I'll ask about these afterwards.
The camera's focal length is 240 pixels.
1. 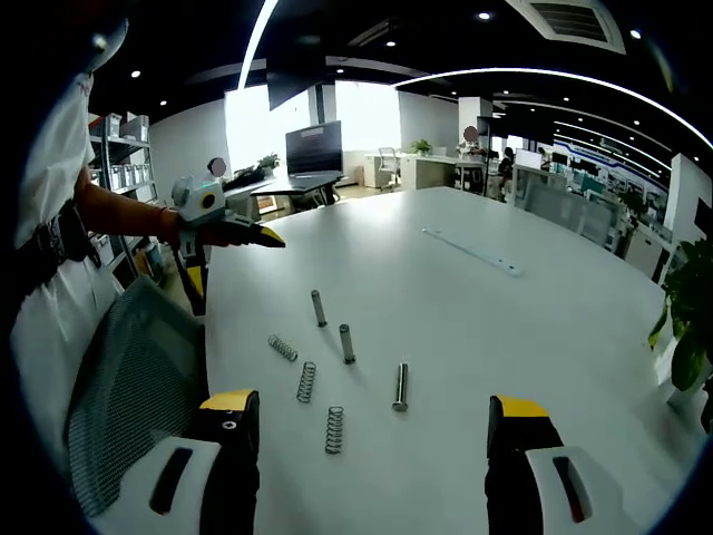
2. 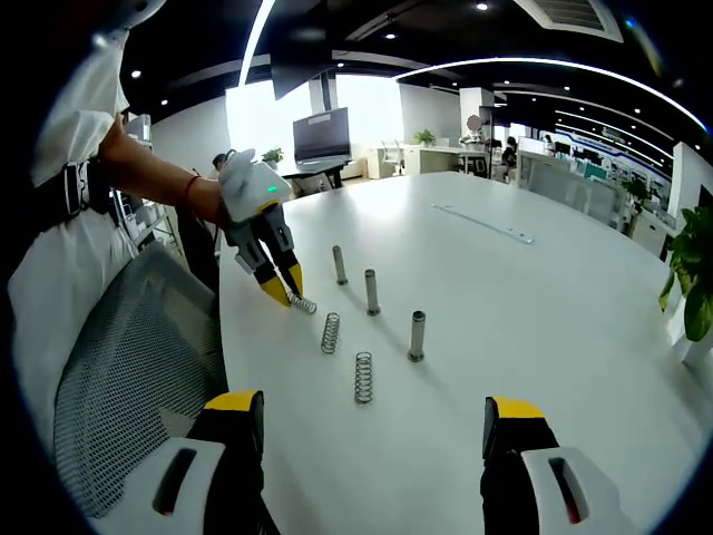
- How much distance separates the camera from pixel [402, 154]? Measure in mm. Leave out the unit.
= 3907
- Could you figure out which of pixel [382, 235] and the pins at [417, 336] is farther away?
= pixel [382, 235]
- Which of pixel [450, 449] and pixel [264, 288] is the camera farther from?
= pixel [264, 288]
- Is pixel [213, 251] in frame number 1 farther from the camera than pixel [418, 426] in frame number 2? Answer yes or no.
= Yes.
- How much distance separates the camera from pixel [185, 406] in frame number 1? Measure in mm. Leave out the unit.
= 207
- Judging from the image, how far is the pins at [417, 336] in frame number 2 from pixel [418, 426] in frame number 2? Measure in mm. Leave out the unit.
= 82
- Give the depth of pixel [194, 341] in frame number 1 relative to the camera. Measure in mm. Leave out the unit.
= 320
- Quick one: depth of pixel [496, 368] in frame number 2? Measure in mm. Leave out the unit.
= 205
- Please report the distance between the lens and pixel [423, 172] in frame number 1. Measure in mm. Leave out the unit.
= 3564
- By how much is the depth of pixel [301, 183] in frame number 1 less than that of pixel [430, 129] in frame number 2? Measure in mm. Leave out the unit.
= 3726
